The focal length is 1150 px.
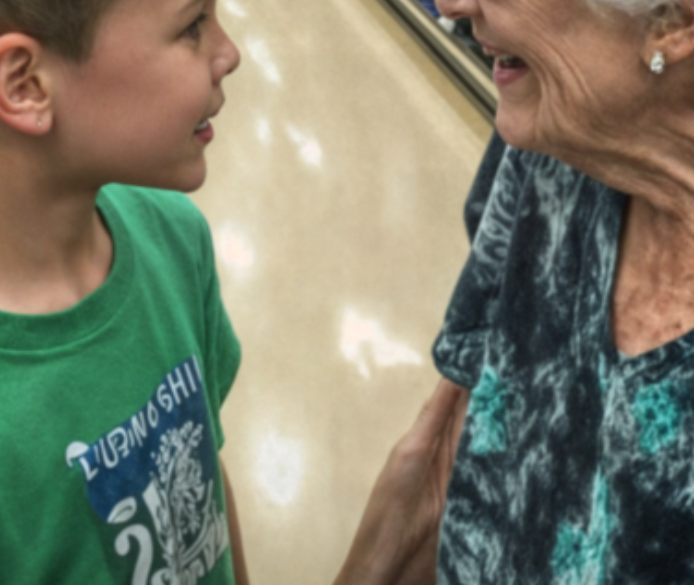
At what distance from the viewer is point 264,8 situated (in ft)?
17.6

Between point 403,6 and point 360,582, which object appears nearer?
point 360,582

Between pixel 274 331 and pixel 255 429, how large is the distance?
0.41 metres

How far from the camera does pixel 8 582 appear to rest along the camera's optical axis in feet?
3.08

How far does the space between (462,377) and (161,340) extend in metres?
0.36

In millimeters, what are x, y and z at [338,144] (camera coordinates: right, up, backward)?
(-29, 526, -4081)

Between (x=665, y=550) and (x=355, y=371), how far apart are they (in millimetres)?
1919

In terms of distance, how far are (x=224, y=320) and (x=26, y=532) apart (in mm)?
411

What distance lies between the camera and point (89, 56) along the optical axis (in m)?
0.96

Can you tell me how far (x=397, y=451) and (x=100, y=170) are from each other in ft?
1.84

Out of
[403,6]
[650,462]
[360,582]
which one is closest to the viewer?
[650,462]

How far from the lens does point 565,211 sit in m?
1.17

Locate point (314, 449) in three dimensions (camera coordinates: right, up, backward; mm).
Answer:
(-73, -354, -2653)

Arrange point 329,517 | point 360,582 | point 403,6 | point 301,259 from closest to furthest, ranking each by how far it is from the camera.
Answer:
point 360,582 < point 329,517 < point 301,259 < point 403,6

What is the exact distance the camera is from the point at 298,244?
346cm

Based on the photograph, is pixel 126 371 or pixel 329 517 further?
pixel 329 517

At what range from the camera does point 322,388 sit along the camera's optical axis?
2847mm

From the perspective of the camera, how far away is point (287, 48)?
491cm

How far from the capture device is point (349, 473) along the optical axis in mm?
2590

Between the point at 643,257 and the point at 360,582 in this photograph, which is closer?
the point at 643,257

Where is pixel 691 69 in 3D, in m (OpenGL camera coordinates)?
(0.30, 0.19, -0.99)

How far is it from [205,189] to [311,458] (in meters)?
1.34

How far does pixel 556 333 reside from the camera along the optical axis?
3.72ft
